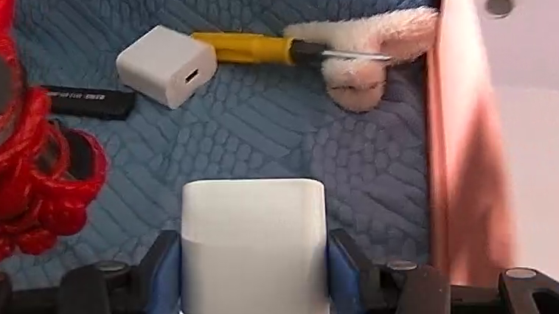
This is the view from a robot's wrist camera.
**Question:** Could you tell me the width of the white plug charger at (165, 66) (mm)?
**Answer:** 62mm.

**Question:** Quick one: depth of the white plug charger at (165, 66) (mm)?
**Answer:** 373mm.

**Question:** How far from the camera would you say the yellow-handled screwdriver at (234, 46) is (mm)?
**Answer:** 389mm.

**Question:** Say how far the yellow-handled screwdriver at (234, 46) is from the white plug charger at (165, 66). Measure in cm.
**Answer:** 5cm.

